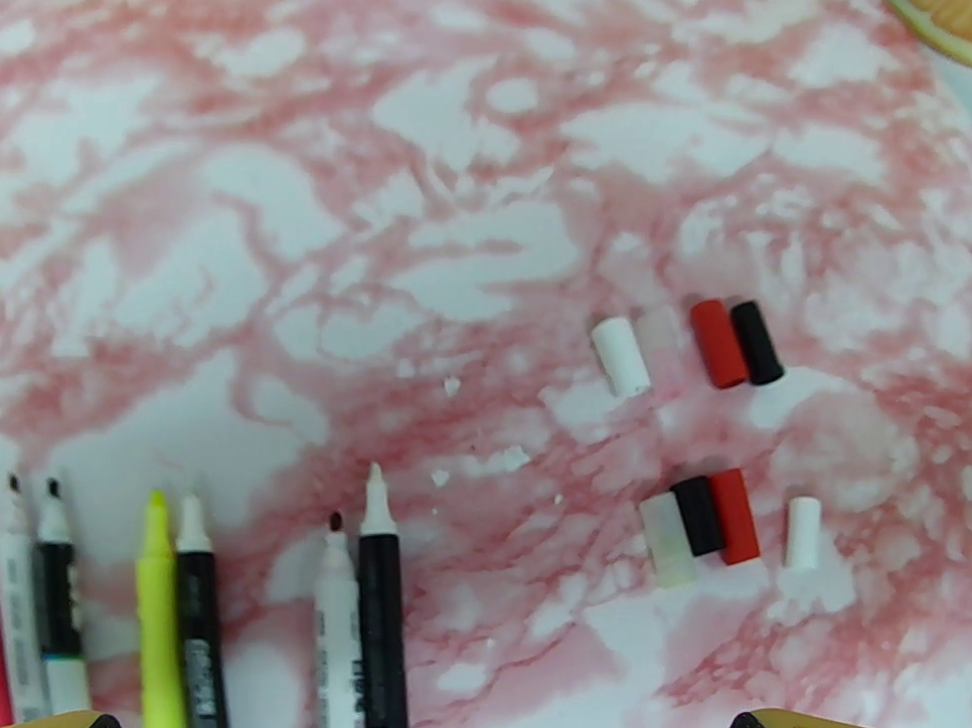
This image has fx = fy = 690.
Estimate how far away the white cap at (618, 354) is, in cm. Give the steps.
Actual size ≈ 3.3 cm
Endpoints: (606, 318), (633, 395)
Size in pixels = √((633 − 606)² + (395 − 318)²) = 82 px
Distance = focal length × actual size / size in pixels = 690 × 3.3 / 82 = 27.8 cm
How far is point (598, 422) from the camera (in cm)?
26.9
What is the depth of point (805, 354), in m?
0.291
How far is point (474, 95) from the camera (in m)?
0.320
